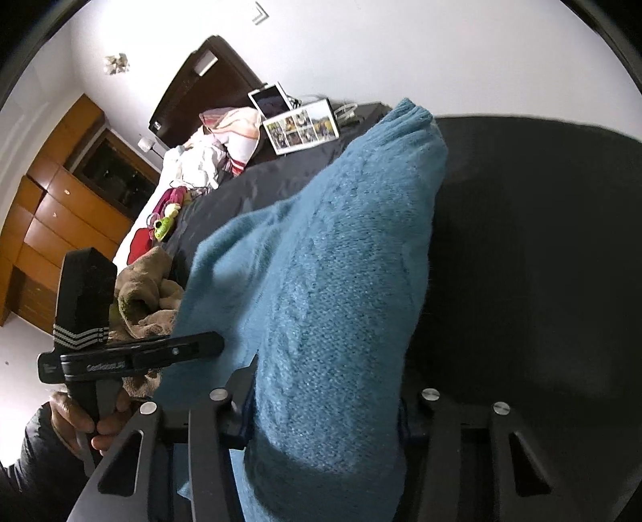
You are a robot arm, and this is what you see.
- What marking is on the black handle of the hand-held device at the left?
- It has a few pale chevron-shaped stripes across it.
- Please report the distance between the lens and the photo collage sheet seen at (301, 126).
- around 26.2 in
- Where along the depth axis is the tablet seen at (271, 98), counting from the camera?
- around 27.8 in
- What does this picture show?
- A gripper is at a piece of blue knitted fabric over a black-covered surface in a bedroom, with a hand on a black device at the left and clothes and other items in the background.
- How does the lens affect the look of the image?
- Wide-angle, with curved distortion and dark corners
